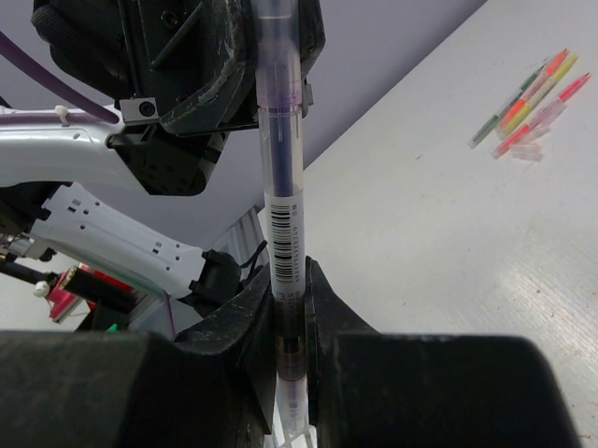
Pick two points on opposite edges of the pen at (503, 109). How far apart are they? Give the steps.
Real span ≈ 15.1 cm
Edge pixels: (470, 147), (542, 65)
Apparent span = √((542 - 470)² + (147 - 65)²) = 109 px
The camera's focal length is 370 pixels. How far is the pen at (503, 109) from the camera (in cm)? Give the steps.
Distance from the camera = focal length × real span / apparent span = 370 × 15.1 / 109 = 51.3 cm
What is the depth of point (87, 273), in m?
0.913
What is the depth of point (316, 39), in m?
0.078
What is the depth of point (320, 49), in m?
0.080
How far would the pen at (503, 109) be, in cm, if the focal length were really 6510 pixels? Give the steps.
Distance from the camera = focal length × real span / apparent span = 6510 × 15.1 / 109 = 901.8 cm
